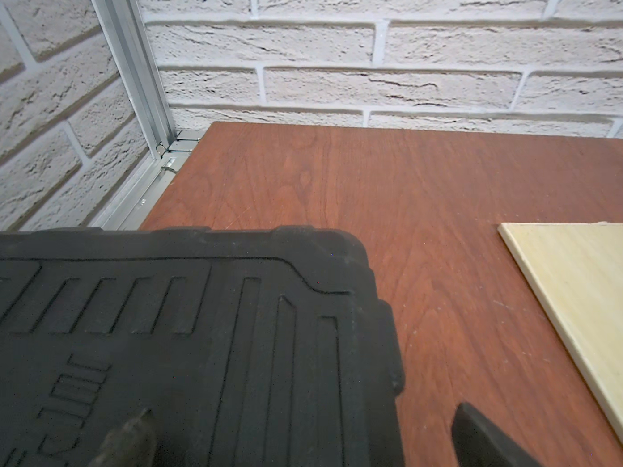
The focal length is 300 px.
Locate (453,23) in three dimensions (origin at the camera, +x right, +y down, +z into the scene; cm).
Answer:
(15.9, -21.9, 34.7)

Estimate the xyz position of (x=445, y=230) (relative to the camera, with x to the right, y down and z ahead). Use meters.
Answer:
(0.122, -0.002, 0.277)

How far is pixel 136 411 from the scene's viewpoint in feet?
0.34

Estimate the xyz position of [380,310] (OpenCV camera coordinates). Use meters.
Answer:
(0.031, 0.033, 0.136)

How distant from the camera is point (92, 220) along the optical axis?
0.33m

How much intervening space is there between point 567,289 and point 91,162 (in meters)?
0.46

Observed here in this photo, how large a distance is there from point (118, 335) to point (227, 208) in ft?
0.62

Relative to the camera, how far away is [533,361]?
0.19 m

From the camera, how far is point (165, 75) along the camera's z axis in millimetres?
407

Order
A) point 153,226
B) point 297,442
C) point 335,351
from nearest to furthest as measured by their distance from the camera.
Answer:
point 297,442 → point 335,351 → point 153,226

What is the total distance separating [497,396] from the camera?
17.6 centimetres

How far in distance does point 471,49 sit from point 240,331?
1.311 ft

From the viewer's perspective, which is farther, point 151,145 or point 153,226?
point 151,145

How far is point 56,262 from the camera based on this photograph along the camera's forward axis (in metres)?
0.15

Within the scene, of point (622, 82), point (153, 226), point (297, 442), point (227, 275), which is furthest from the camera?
point (622, 82)

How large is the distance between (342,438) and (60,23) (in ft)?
1.31

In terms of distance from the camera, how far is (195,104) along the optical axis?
0.43m

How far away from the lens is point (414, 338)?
0.20 m

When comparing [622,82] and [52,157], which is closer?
[52,157]

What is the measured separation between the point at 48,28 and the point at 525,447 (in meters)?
0.47

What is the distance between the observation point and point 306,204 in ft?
1.01

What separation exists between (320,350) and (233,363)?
1.35 inches

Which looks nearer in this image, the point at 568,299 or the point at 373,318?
the point at 373,318
